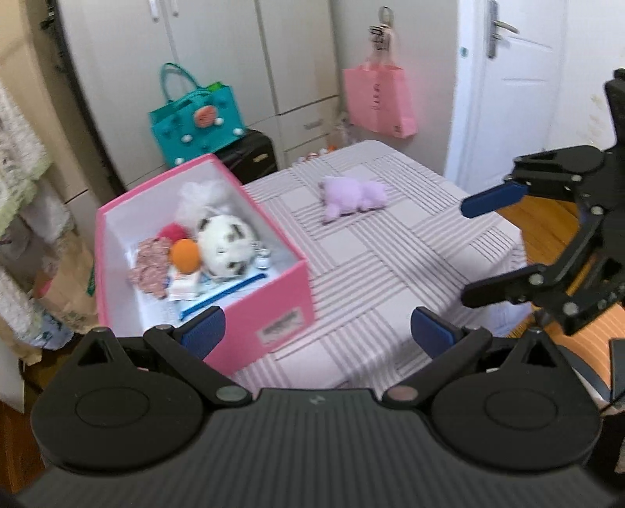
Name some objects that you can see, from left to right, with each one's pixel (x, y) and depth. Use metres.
brown paper bag: [68, 295]; 0.752 m
pink fuzzy scrunchie: [149, 273]; 0.357 m
red ball: [174, 231]; 0.410 m
orange ball: [184, 254]; 0.333 m
teal tote bag: [206, 120]; 0.827 m
white panda plush toy: [225, 243]; 0.328 m
black suitcase: [251, 158]; 0.985 m
pink storage box: [259, 320]; 0.257 m
purple plush toy: [341, 195]; 0.441 m
pink shopping bag: [379, 100]; 1.012 m

